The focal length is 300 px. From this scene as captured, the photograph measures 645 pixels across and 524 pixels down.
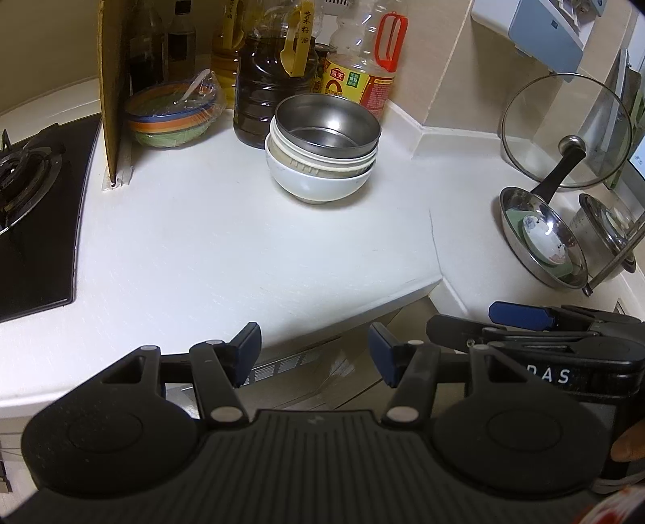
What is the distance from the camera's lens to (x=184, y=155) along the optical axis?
37.0 cm

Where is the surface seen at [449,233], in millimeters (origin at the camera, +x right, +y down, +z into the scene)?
(177, -24, 363)

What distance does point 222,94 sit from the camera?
383mm

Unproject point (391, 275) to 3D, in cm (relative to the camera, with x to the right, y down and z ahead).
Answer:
(7.9, 2.4, 30.2)

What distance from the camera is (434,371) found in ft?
0.25

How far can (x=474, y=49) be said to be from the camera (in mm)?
330

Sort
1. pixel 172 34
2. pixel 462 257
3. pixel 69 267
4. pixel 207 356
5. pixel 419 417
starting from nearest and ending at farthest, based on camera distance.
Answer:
pixel 419 417 → pixel 207 356 → pixel 69 267 → pixel 462 257 → pixel 172 34

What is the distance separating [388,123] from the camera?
483 mm

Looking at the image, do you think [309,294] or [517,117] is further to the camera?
[517,117]

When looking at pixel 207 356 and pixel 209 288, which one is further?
pixel 209 288

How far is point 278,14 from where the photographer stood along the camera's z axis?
26.3 centimetres

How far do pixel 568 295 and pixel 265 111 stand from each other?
0.53m

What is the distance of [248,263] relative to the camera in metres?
0.28

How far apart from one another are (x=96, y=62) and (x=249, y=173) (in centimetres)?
45.3

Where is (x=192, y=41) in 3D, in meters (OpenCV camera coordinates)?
(-0.214, -0.370, 0.398)

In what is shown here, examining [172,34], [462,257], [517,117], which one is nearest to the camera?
[462,257]

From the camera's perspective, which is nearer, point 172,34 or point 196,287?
point 196,287

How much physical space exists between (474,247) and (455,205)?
3.21 inches

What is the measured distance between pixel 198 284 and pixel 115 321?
0.282 feet

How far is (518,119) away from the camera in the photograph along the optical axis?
0.52 m

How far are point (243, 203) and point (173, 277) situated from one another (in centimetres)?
12.0

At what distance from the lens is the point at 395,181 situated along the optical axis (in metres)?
0.41

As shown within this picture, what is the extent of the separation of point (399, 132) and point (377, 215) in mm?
205
